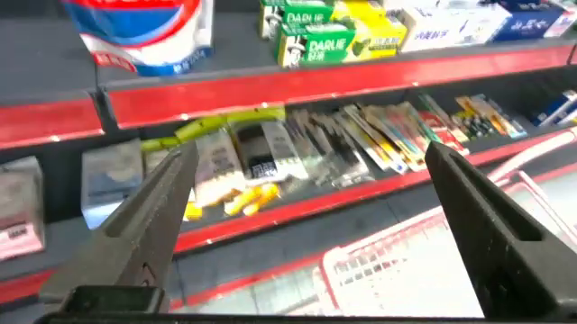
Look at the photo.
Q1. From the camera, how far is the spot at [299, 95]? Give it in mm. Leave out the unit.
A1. 397

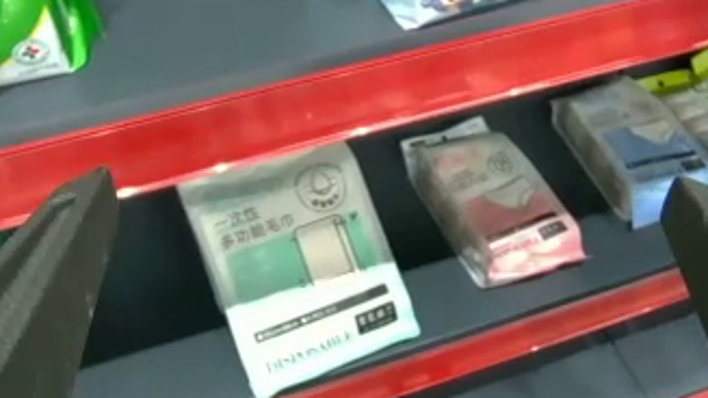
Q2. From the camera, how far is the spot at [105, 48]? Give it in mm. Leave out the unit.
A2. 396

